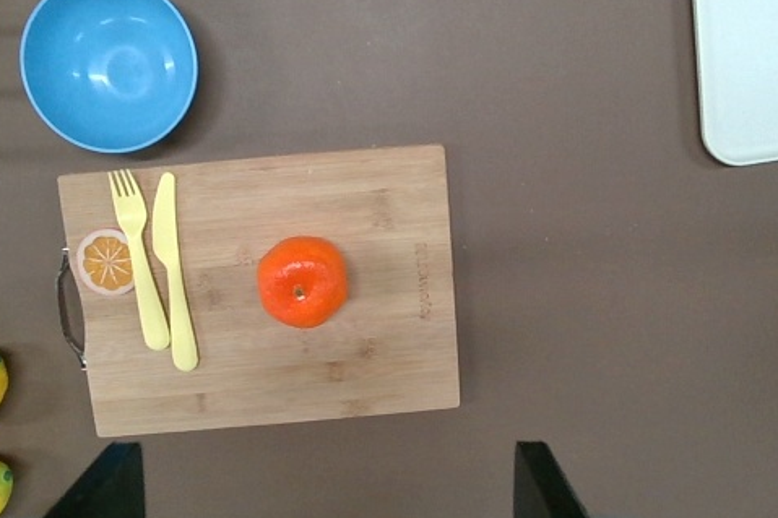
(1) In the direction the gripper is pointing, how far off is the yellow knife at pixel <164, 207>, in cm? Number only.
Solution: 37.4
(2) Please say distance from gripper finger tip until the cutting board at pixel <382, 358>. I need it in cm. Number only.
Solution: 40.2
(3) If the end effector wanted to touch the yellow plastic fork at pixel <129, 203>, how should it shift along each of its own axes, in cm? Number only. Positive means right and down and forward.
Solution: (-19.4, -4.2, 37.1)
(4) Would the orange at pixel <302, 276> remain out ahead of the end effector after it moves 20 centimeters forward? (yes/no)
Solution: Yes
(5) vertical gripper-frame offset to the yellow knife, in cm? Number only. Count down as positive.
Solution: -3.9
(6) Work out how far left or right the yellow knife is from the claw. I need it in cm. Number only. Use signs: + is right.
Solution: -16.5
